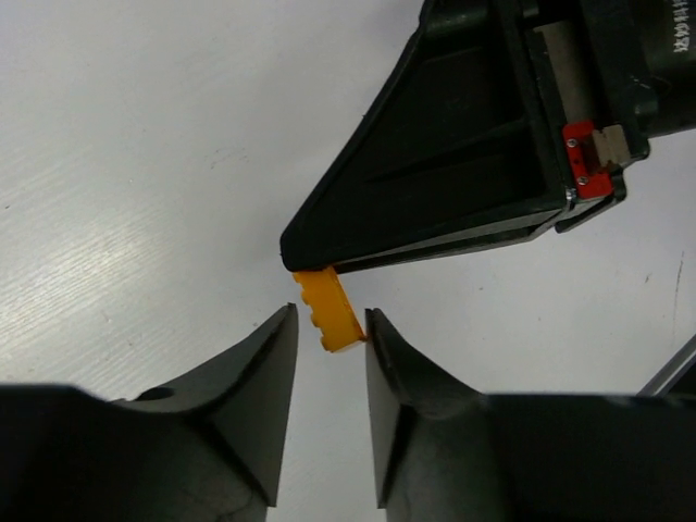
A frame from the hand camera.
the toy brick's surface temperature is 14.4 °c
Operator: distance from camera to the orange lego at <327, 310>? Answer in a sentence.
Robot: The orange lego at <327, 310> sits 5.5 in from the camera.
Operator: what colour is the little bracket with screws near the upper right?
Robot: it's red.
Operator: which is nearer, pixel <83, 161> or pixel <580, 384>
Answer in a sentence.
Robot: Comparing pixel <83, 161> and pixel <580, 384>, the smaller distance from the camera belongs to pixel <83, 161>.
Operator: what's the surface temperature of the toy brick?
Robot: the toy brick's surface is at 14.4 °c.
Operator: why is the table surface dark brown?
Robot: it isn't, it's a whitish grey
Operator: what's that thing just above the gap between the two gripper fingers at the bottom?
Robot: it's a lego-style toy brick.
Operator: how far is it pixel <487, 187> to the orange lego at <327, 310>
Answer in a sentence.
Robot: Measured point to point, pixel <487, 187> and the orange lego at <327, 310> are 2.5 in apart.
